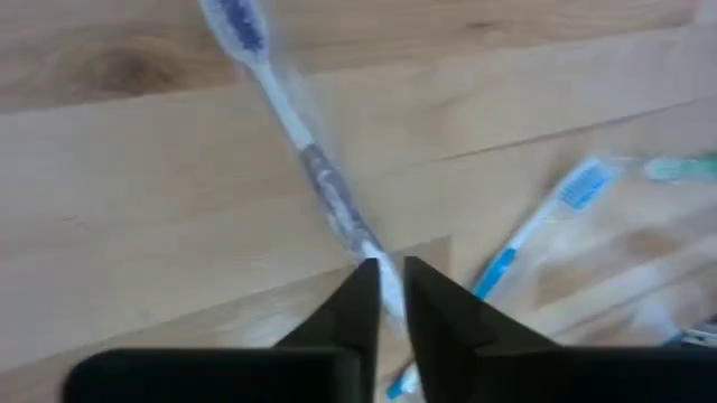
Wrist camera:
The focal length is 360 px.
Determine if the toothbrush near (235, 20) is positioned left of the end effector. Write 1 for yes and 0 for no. 1
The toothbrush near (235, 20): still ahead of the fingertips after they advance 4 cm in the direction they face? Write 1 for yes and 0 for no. 0
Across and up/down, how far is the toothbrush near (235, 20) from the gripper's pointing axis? 4.9 cm left, 7.1 cm up
